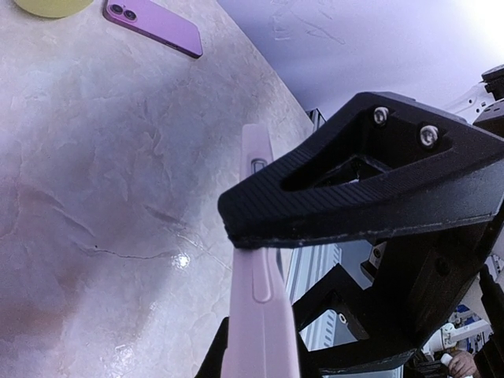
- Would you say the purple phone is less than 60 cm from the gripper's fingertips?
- yes
